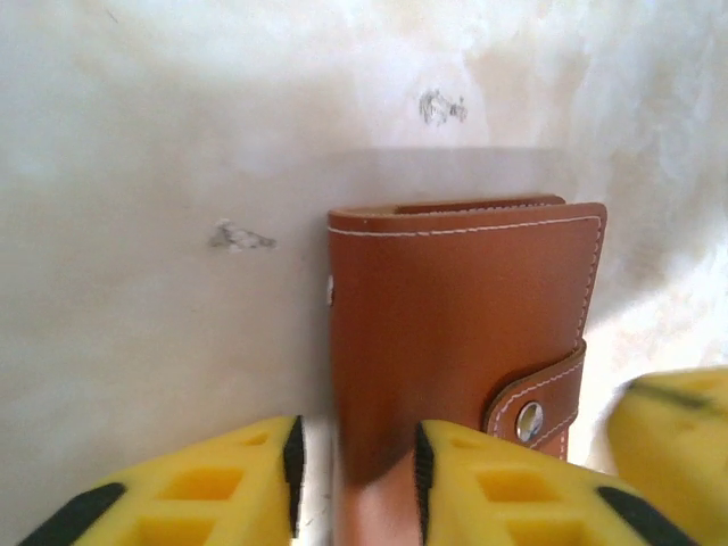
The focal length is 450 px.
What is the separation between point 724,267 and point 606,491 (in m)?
0.20

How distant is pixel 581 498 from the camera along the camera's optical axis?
0.06 m

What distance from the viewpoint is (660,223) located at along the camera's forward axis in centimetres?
16.5

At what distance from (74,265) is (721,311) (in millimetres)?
270

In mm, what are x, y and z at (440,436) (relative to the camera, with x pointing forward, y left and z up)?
(80, -15, -29)

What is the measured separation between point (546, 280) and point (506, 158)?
33mm

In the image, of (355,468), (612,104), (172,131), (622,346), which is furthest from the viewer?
(622,346)

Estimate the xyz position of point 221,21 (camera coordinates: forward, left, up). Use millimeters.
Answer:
(73, 22, 42)

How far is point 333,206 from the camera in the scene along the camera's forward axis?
0.09m

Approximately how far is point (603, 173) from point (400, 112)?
81 millimetres

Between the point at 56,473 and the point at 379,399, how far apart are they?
5.8 cm

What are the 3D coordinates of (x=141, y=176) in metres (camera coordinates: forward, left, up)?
(0.072, 0.035, 0.016)

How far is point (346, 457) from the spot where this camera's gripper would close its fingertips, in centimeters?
0.5

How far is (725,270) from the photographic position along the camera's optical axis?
208mm

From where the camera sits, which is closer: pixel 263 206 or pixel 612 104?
pixel 263 206

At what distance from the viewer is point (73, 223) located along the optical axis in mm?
69

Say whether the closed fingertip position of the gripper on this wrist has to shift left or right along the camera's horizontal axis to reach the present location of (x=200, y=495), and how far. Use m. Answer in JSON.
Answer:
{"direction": "left", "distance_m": 0.026}

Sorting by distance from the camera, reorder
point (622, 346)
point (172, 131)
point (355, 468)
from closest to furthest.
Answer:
1. point (172, 131)
2. point (355, 468)
3. point (622, 346)

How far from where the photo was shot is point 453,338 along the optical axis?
0.09m

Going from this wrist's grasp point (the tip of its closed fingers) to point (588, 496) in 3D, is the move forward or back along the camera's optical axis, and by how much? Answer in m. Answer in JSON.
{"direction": "back", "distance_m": 0.033}

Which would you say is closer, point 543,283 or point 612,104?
point 543,283

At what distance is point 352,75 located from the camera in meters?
0.09

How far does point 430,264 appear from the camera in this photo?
0.281ft

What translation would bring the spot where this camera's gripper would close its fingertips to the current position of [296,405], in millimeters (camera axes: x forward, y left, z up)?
(5, 14, 6)

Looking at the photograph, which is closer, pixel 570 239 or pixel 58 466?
pixel 58 466

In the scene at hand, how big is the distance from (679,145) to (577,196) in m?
0.06

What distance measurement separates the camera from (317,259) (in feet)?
0.30
